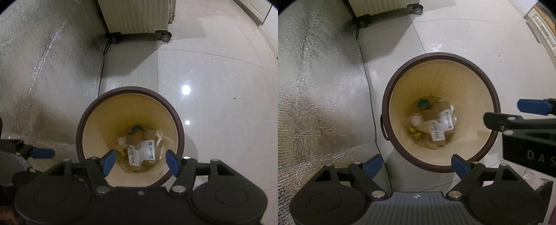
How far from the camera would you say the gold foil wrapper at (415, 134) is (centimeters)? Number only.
46.5
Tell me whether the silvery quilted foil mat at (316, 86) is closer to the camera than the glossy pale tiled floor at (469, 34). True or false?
true
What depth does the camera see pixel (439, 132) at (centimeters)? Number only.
39.6
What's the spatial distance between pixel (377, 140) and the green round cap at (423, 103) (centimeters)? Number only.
22.3
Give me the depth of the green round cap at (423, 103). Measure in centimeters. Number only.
47.6
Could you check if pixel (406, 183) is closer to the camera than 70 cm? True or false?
true
